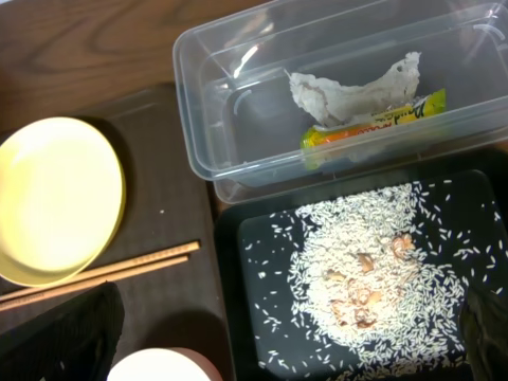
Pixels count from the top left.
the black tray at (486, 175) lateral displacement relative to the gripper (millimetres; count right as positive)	183
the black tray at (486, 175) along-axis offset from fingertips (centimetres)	22.3
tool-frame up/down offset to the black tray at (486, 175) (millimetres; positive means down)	48
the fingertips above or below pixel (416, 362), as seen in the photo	above
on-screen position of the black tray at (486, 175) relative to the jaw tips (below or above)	above
